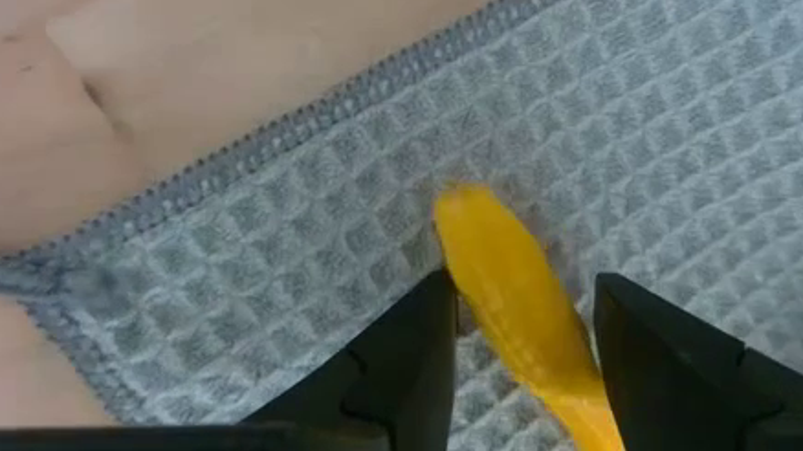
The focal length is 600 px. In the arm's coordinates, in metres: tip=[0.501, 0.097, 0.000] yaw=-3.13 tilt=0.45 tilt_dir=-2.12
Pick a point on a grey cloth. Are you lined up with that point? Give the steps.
Grey cloth: at (781, 107)
Spot straight below the gripper: (539, 298)
Error right in the picture: about 0.046 m
Error up in the picture: about 0.036 m
Picture right, in the arm's axes = (cos(yaw), sin(yaw)) = (cos(-3.13), sin(-3.13)) = (-1.000, -0.012)
Picture up, in the arm's axes = (-sin(yaw), cos(yaw)) = (0.012, -1.000)
Move = error right * picture right + error up * picture up = 0.046 * (-1.000, -0.012) + 0.036 * (0.012, -1.000) = (-0.046, -0.037) m
Goal = tip + move = (0.501, 0.097) + (-0.046, -0.037) = (0.455, 0.060) m
Length of the move = sqrt((-0.046)^2 + (-0.037)^2) = 0.059 m
Lined up (within 0.02 m)? 0.059 >= 0.02, so no
